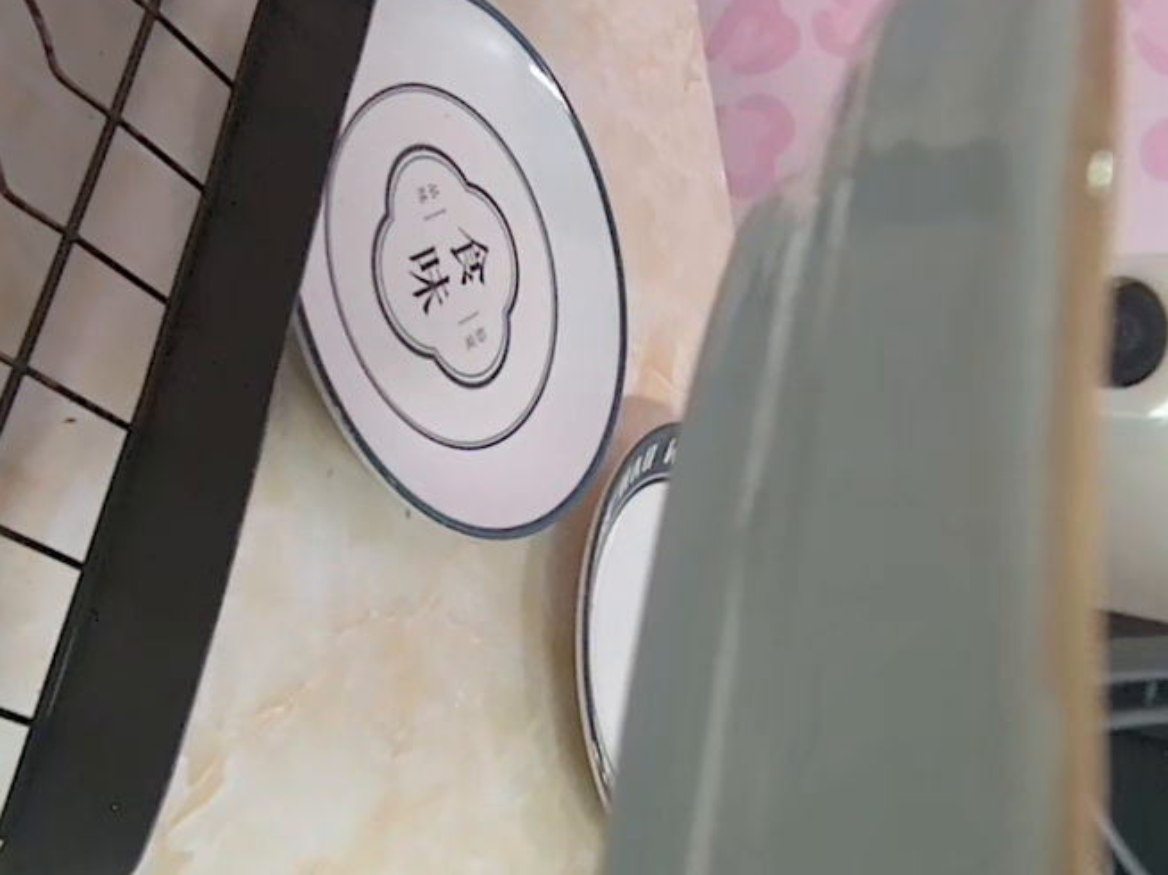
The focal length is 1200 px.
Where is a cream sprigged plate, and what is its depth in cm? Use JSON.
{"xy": [468, 284], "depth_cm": 46.8}
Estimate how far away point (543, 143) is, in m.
0.509
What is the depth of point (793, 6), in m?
0.744
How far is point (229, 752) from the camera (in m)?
0.349
